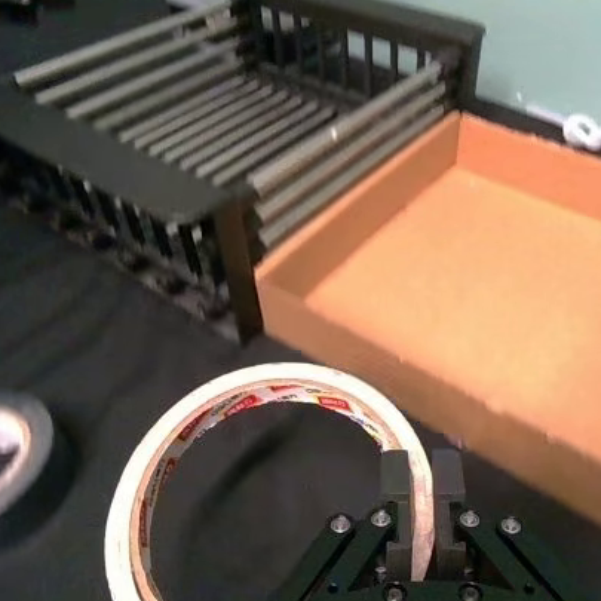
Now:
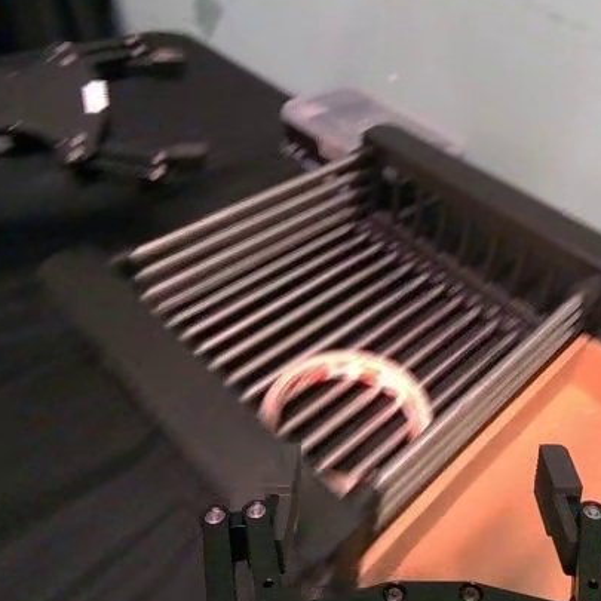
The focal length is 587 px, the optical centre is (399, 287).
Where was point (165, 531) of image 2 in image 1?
[85, 307]
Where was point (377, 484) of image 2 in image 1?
[255, 183]
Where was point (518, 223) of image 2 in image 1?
[381, 21]
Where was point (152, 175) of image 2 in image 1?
[18, 0]
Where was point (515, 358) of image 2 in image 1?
[378, 104]
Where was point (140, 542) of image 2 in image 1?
[62, 317]
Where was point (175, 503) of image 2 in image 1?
[93, 288]
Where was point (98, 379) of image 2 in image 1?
[8, 216]
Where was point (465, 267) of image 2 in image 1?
[350, 90]
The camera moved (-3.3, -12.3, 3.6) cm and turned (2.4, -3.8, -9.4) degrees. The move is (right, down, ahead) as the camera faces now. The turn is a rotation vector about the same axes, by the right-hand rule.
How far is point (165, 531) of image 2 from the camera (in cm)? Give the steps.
In image 1: (85, 307)
Lens distortion: small
With the camera's turn undone = (85, 307) rotated by (-2.4, 3.8, 9.4) degrees = (132, 284)
Parallax in y = 284 − 531 = -247 px
Pixels from centre = 284 − 287 = -3 px
Depth = (focal length × move down − pixels from centre × move ahead) ÷ parallax = (587 × (-12.3) − (-3) × 3.6) ÷ (-247) = (-7220.1 − (-10.8)) ÷ (-247) = -7209.3 ÷ (-247) = 29.2 cm
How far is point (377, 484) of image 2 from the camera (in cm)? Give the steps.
In image 1: (255, 183)
Lens distortion: small
With the camera's turn undone = (255, 183) rotated by (-2.4, 3.8, 9.4) degrees = (313, 191)
Parallax in y = 191 − 484 = -293 px
Pixels from centre = 191 − 287 = -96 px
Depth = (focal length × move down − pixels from centre × move ahead) ÷ parallax = (587 × (-12.3) − (-96) × 3.6) ÷ (-293) = (-7220.1 − (-345.6)) ÷ (-293) = -6874.5 ÷ (-293) = 23.5 cm
